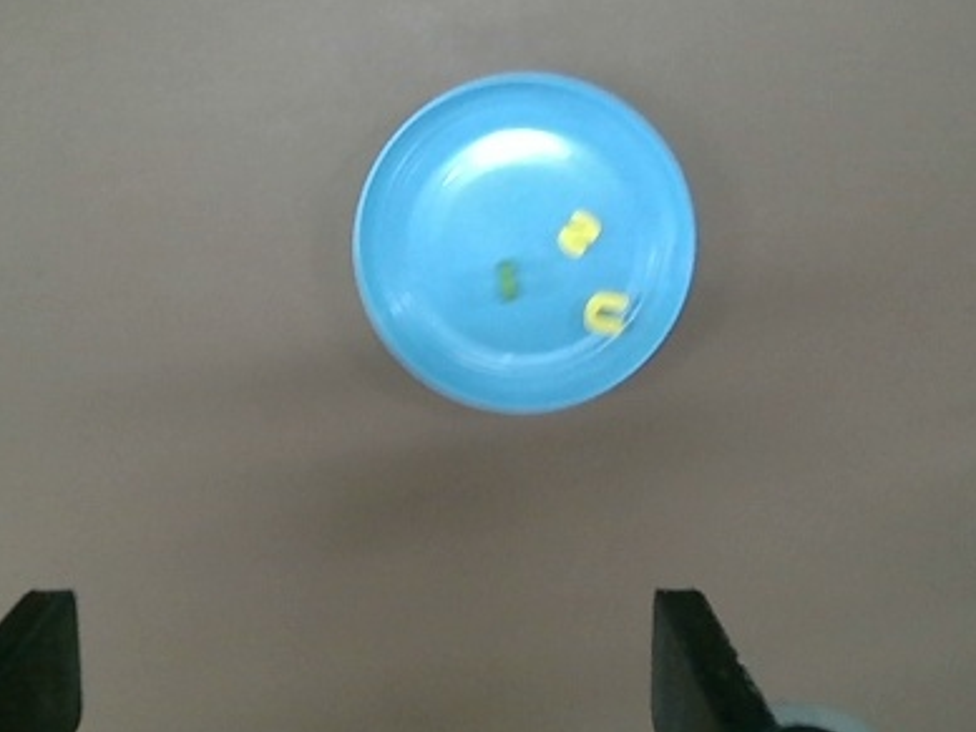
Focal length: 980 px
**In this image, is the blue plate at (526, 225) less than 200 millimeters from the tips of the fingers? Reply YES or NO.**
NO

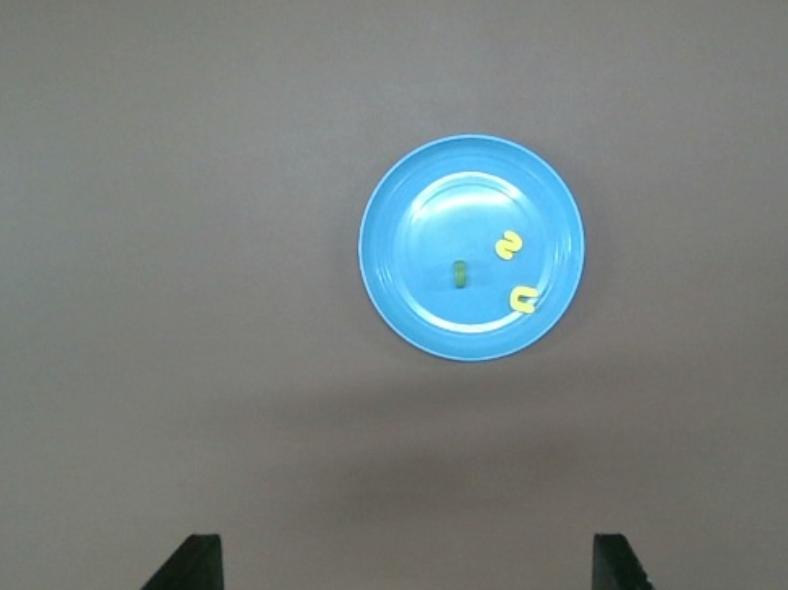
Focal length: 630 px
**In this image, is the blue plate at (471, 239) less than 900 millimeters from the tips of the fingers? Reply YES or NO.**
YES

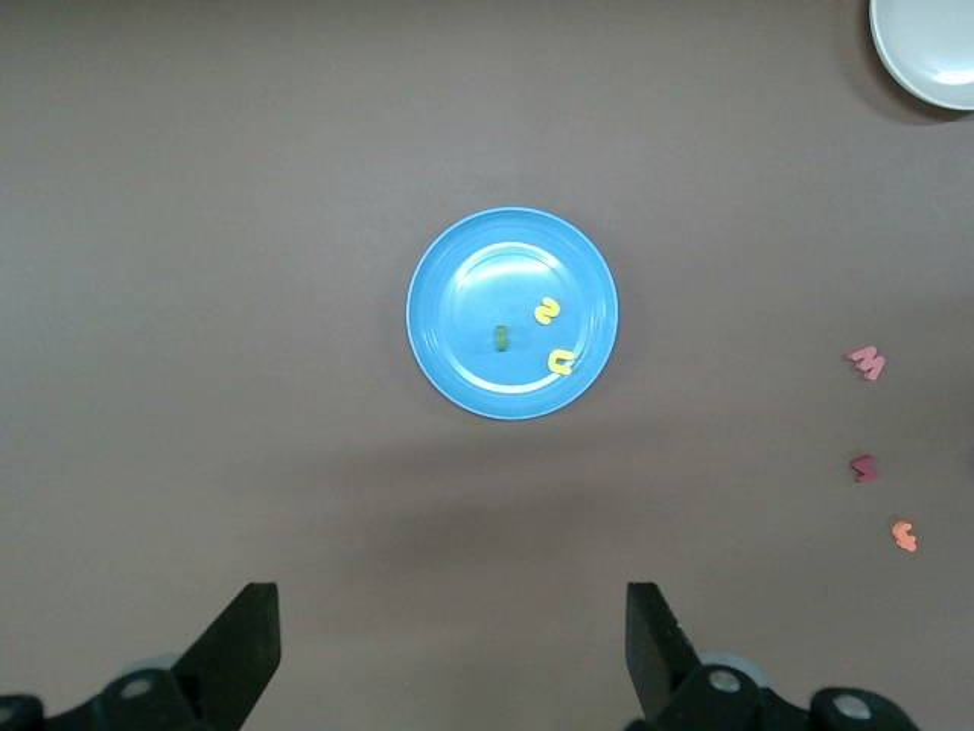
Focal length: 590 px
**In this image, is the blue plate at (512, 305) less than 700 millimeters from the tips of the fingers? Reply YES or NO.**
YES

